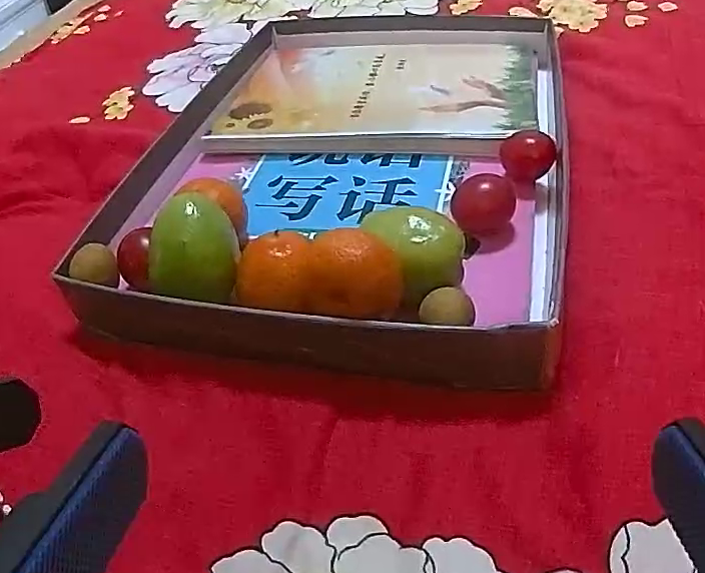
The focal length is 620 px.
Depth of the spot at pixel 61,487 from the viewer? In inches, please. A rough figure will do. Roughly 3 in.
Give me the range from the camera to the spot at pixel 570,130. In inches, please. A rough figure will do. Roughly 13 in.
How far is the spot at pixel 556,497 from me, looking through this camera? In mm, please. Roughly 191 mm.
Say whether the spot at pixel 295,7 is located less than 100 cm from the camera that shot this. Yes.
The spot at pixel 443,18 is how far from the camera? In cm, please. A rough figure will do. Roughly 43 cm.
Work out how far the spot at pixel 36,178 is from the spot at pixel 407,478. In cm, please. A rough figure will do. Roughly 35 cm.
